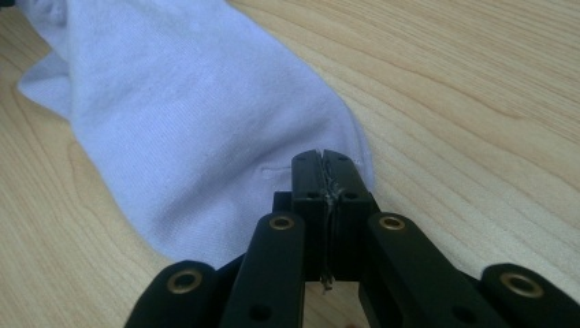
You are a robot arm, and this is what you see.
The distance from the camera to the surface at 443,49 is 0.137 meters.
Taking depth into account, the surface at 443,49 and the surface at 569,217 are 0.083 meters apart.
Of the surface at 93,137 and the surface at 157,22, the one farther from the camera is the surface at 157,22.
